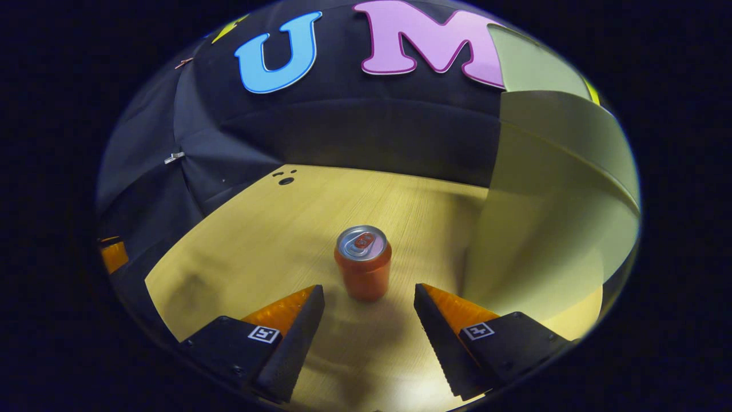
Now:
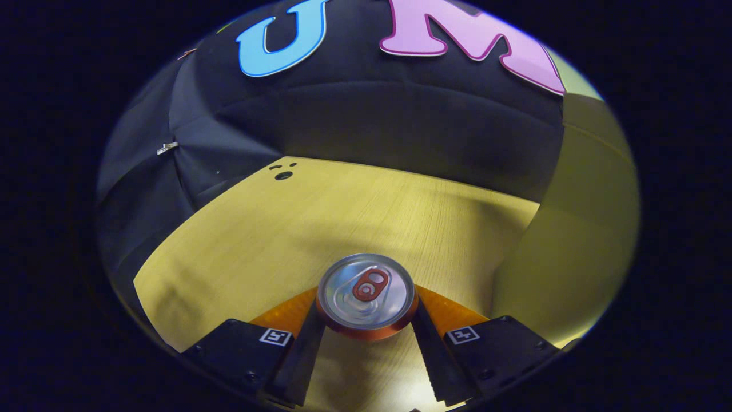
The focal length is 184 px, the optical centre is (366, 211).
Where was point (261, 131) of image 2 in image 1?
[263, 142]
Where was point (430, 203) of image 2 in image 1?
[411, 199]
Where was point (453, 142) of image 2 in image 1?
[428, 146]
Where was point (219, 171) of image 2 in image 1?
[225, 179]
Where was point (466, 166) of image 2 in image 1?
[442, 165]
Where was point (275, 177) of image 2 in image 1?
[279, 183]
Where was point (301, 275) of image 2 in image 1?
[306, 256]
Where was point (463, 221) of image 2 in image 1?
[439, 211]
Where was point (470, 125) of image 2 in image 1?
[441, 130]
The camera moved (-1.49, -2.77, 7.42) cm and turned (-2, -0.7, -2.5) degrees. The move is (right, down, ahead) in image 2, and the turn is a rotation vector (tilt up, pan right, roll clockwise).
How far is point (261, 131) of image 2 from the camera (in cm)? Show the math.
Match in image 1: (263, 142)
Lens distortion: too large to triangulate
Depth by eye: about 48.6 cm
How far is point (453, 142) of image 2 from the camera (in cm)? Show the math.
Match in image 1: (428, 146)
Lens distortion: too large to triangulate
Depth by eye: about 32.8 cm
